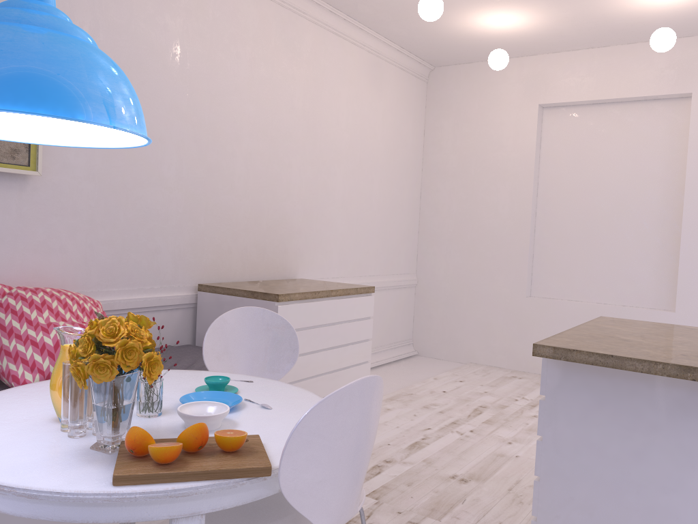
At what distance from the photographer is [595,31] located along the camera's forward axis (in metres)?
4.87

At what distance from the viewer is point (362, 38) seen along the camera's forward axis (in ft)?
16.8

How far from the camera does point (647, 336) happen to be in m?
2.48

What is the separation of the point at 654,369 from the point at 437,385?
10.1 feet

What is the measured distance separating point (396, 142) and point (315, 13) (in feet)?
5.10

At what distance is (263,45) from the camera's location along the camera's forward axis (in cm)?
414

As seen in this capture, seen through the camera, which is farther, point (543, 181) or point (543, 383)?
point (543, 181)

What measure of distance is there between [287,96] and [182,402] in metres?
3.00

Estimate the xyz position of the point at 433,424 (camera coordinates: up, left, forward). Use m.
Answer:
(-1.05, -0.55, 3.92)

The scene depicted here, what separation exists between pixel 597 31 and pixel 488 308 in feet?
8.47

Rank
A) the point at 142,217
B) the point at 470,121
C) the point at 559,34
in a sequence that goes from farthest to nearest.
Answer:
the point at 470,121, the point at 559,34, the point at 142,217

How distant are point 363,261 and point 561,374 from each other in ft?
10.7

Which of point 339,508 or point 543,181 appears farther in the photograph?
point 543,181

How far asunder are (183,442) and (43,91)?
838mm

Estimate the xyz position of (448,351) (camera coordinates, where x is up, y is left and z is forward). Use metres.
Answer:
(-0.90, -1.00, 6.07)

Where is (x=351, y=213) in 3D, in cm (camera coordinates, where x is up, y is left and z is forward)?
(42, -2, 519)

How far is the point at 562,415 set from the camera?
224 cm

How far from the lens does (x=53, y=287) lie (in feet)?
9.89

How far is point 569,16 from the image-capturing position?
4577mm

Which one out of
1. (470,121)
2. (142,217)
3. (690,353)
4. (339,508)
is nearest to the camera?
(339,508)

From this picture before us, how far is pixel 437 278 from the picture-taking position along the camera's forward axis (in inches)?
241

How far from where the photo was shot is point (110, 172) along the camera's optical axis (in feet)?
10.6

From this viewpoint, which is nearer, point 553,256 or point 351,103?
point 351,103
